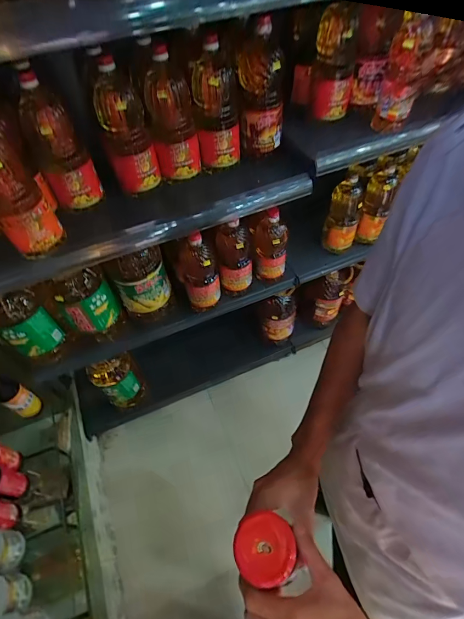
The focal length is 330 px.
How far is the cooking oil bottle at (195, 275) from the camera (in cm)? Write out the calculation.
Edge pixels: (187, 236), (213, 307)
Actual size ≈ 21.9 cm
Size in pixels = √((213 − 187)² + (307 − 236)²) = 76 px
Depth = focal length × actual size / size in pixels = 330 × 21.9 / 76 = 95.1 cm
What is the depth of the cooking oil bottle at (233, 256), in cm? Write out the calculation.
Edge pixels: (228, 221), (240, 293)
Actual size ≈ 21.6 cm
Size in pixels = √((240 − 228)² + (293 − 221)²) = 73 px
Depth = focal length × actual size / size in pixels = 330 × 21.6 / 73 = 97.6 cm
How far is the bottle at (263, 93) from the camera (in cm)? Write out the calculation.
Edge pixels: (260, 15), (260, 156)
Actual size ≈ 31.3 cm
Size in pixels = 156 − 15 = 141 px
Depth = focal length × actual size / size in pixels = 330 × 31.3 / 141 = 73.3 cm
